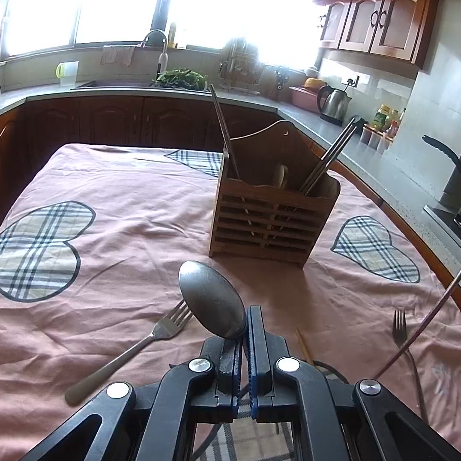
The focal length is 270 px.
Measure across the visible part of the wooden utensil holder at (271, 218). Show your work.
Physical span ~ 18.9 cm
Edges: (271, 260), (287, 121)
Apparent span = sqrt((287 - 271)**2 + (260 - 121)**2) = 140 px
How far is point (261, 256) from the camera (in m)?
0.36
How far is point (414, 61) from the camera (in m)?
0.68
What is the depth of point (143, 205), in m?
0.41
